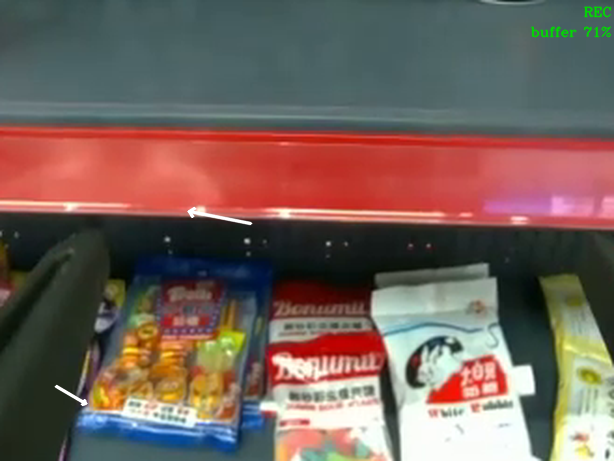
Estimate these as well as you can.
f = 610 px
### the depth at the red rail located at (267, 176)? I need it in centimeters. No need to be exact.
The depth is 29cm.

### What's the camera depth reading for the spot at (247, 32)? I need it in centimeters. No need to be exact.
It's roughly 36cm from the lens.

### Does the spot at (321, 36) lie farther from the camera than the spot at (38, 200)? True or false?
true

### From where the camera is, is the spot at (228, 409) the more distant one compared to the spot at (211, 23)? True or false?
true

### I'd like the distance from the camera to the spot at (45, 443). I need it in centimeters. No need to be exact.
Roughly 9cm from the viewpoint.

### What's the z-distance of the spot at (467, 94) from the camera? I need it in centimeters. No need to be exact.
30cm, roughly.

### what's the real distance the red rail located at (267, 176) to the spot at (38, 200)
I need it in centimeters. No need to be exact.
Around 11cm, point to point.

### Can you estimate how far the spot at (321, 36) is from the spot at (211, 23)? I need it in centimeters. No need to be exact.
Roughly 7cm in a straight line.

